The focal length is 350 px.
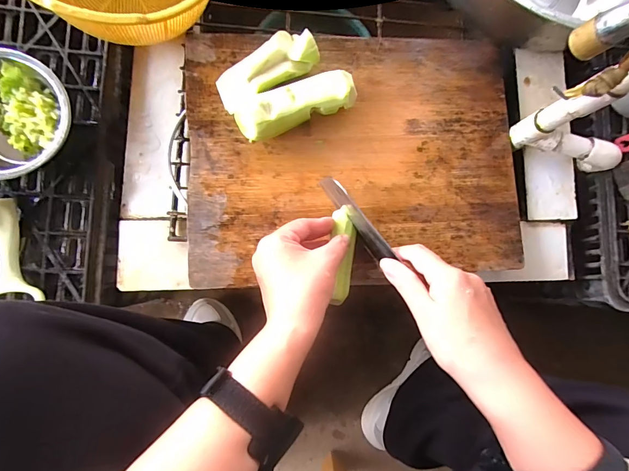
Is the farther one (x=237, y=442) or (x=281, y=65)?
(x=281, y=65)

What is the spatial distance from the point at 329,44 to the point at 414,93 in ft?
0.402

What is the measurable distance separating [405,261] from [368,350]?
17.18 inches

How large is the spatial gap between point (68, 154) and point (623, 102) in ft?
2.367

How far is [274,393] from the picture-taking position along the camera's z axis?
0.273 meters

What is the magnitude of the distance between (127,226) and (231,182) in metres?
0.137

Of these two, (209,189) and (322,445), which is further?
(322,445)

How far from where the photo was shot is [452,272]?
0.290 meters

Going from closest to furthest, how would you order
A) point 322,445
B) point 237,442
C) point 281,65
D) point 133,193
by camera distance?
point 237,442
point 281,65
point 133,193
point 322,445

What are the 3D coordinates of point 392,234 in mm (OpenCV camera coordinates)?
(94, -2, 419)

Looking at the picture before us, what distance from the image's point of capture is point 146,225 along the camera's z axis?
1.423ft

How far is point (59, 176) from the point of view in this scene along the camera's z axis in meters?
0.437

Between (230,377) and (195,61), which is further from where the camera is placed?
(195,61)

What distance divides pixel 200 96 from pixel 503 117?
1.234 ft

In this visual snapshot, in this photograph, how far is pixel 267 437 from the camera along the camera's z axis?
27.1 centimetres

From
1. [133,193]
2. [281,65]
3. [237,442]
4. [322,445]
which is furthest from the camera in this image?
[322,445]

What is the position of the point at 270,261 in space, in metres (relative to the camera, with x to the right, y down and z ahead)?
(-0.039, 0.023, 0.325)

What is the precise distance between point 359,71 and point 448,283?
29.3 cm

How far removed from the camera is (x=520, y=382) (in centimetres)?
25.2

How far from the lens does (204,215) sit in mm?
407

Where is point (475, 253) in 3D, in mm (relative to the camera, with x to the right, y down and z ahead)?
(198, 22, 423)

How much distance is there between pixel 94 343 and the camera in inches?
10.98

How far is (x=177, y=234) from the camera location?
0.429m
